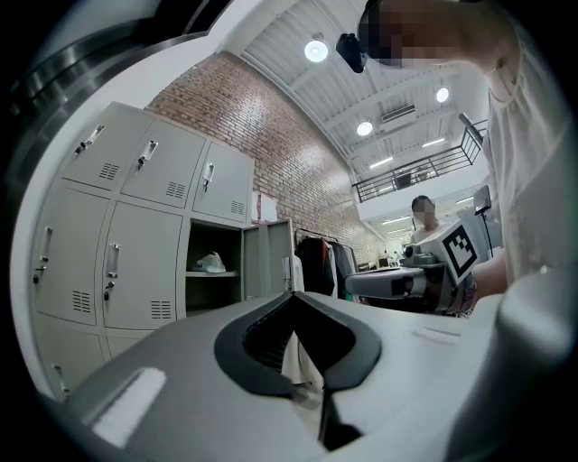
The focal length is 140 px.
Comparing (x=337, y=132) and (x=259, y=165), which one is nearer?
(x=259, y=165)

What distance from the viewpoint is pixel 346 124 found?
3809mm

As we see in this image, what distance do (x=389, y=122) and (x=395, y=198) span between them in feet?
8.97

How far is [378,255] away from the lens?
4.82 meters

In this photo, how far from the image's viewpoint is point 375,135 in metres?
4.06

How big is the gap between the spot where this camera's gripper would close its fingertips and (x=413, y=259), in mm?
190

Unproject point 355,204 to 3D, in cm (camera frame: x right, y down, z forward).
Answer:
(235.8, -90.3, 455.8)

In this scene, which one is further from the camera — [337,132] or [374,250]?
[374,250]

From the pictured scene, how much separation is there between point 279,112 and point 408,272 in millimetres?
3102

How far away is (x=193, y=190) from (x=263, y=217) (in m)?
0.82

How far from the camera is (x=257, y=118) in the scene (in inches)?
63.11

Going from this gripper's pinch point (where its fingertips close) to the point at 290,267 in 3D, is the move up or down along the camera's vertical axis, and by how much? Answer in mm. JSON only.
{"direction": "down", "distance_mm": 95}

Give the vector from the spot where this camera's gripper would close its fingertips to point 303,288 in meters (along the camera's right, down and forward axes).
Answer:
(0.115, 0.451, 0.997)

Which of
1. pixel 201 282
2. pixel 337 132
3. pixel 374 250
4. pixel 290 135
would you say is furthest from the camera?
pixel 374 250

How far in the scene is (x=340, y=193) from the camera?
3414mm

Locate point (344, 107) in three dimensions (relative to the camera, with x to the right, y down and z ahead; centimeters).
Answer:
(175.4, -389.2, 330.4)

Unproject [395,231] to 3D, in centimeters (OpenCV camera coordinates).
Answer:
(397.9, 7.3, 438.9)

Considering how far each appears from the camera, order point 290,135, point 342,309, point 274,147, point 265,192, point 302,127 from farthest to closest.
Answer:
point 302,127 → point 290,135 → point 274,147 → point 265,192 → point 342,309

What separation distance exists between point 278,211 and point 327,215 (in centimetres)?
127.0

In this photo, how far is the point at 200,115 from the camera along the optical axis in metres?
0.95

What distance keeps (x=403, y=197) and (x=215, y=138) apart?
16.415 feet

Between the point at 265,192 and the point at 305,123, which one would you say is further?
the point at 305,123

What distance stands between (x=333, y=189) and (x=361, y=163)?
3.39 metres

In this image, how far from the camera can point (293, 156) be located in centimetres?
207.2

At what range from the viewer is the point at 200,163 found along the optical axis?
54.1 cm

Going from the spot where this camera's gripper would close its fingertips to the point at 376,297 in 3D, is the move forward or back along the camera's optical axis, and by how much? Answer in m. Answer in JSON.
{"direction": "forward", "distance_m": 0.034}

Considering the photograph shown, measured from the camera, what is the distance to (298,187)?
193.6cm
